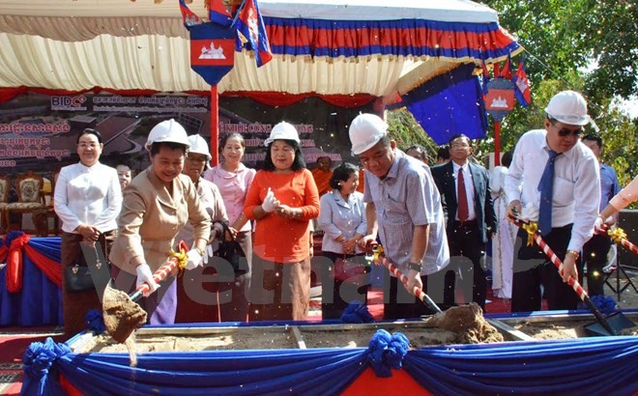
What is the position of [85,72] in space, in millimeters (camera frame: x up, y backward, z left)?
(1770, -8188, 3301)

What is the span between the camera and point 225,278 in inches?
159

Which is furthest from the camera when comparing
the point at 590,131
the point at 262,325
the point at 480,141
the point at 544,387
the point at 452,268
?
the point at 480,141

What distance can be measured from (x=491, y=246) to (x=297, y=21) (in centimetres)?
321

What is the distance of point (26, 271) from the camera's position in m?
5.06

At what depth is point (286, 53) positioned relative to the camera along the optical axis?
573 centimetres

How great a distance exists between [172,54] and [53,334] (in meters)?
4.70

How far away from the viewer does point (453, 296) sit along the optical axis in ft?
14.2

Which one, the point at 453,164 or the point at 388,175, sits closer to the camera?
the point at 388,175

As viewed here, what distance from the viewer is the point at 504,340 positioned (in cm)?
276

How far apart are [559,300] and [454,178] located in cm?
150

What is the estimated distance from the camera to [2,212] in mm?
7836

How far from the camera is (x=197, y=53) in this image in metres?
4.76

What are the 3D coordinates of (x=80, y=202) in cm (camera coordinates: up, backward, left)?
(-3, -436, 179)

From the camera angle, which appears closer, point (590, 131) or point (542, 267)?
point (542, 267)

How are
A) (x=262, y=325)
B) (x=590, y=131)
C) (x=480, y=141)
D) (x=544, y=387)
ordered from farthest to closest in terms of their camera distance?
(x=480, y=141)
(x=590, y=131)
(x=262, y=325)
(x=544, y=387)

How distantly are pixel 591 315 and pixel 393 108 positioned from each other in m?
6.57

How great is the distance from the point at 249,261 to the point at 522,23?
40.0 feet

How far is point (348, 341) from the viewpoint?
2.77 m

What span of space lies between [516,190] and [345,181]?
1.53 meters

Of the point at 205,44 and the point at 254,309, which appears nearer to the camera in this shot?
the point at 254,309

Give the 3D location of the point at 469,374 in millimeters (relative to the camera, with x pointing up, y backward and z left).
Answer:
(-711, -2334, -606)

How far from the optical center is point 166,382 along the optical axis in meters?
2.25
